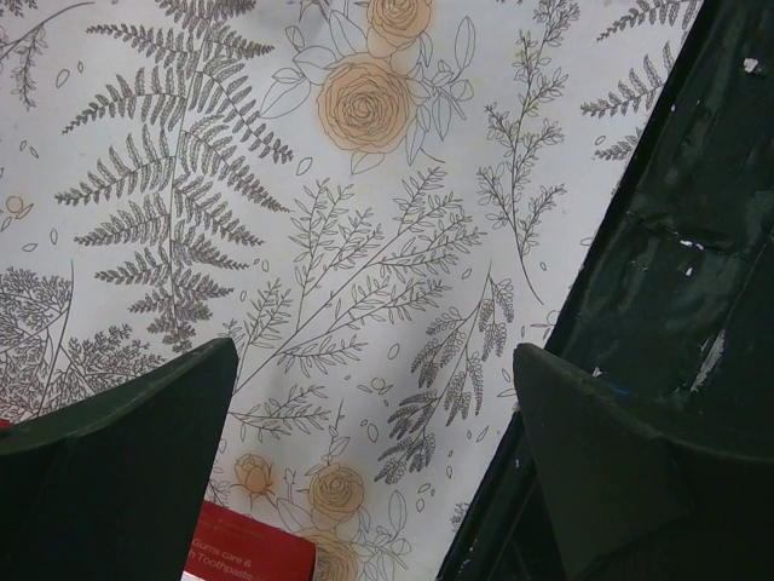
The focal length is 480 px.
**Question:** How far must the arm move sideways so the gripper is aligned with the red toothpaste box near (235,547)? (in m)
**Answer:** Should be 0.061 m to the left.

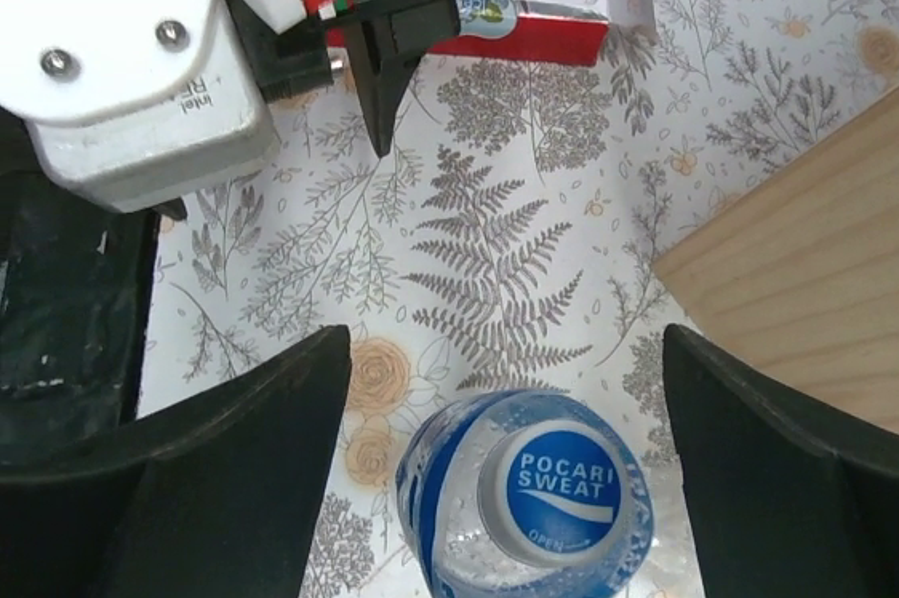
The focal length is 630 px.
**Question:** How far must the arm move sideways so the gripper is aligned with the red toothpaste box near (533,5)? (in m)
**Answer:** Should be 0.013 m to the right.

